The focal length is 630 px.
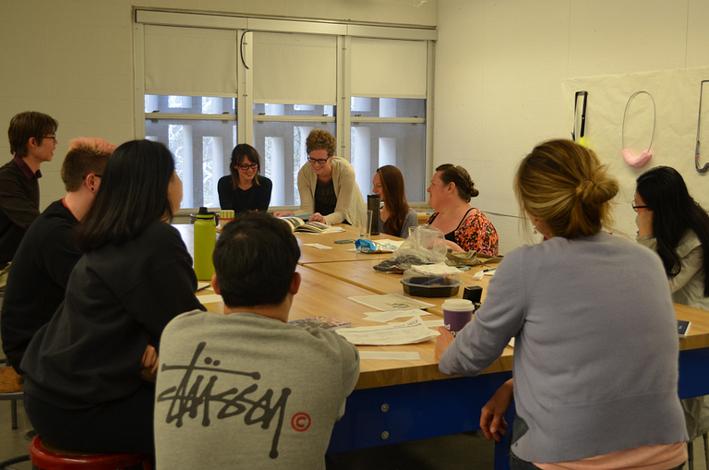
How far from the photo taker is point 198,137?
625 cm

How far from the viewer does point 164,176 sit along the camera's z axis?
1.57 meters

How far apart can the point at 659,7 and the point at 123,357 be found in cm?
430

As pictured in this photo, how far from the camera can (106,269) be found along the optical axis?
4.72ft

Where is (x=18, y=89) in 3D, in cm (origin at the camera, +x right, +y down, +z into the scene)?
(-296, -129, 555)

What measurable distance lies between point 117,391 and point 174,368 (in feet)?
1.56

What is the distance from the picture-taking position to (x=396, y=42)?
6859 millimetres

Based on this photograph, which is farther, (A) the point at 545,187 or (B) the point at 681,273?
(B) the point at 681,273

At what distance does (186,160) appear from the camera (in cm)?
623

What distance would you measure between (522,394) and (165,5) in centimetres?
565

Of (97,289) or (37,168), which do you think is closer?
(97,289)

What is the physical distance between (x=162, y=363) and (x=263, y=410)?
0.21 metres

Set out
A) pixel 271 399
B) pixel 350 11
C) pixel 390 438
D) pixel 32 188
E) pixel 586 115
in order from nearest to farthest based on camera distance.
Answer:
pixel 271 399
pixel 390 438
pixel 32 188
pixel 586 115
pixel 350 11

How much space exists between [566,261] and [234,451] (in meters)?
0.70

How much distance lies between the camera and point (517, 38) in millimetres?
5742

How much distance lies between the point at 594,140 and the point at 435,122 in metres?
2.49

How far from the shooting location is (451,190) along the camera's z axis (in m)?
3.49

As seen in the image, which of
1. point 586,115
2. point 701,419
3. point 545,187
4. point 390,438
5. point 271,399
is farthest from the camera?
point 586,115

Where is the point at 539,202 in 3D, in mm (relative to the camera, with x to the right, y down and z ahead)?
(373, -65, 1270)

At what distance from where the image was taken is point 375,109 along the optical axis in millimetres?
6918

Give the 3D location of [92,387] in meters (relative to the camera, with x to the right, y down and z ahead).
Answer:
(-0.60, 0.35, 1.45)

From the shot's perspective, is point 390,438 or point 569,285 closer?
point 569,285

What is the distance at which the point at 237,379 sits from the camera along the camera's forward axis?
1.06m
